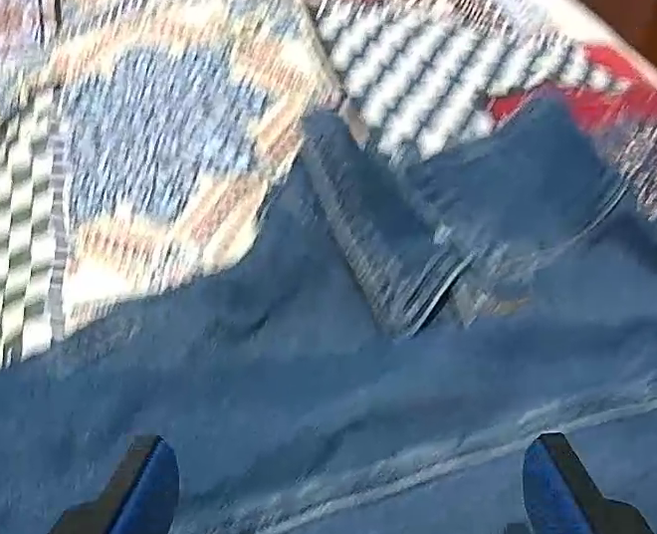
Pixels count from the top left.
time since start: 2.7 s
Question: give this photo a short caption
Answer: blue denim on a patterned blanket

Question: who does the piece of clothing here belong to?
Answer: can't tell from a photo

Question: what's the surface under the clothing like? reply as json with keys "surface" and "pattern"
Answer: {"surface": "woven fabric, like a blanket or throw", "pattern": "multicolored patchwork with checks"}

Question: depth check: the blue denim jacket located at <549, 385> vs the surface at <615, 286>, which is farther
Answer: the surface at <615, 286>

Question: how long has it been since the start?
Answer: it's been 2.7 seconds since the start.

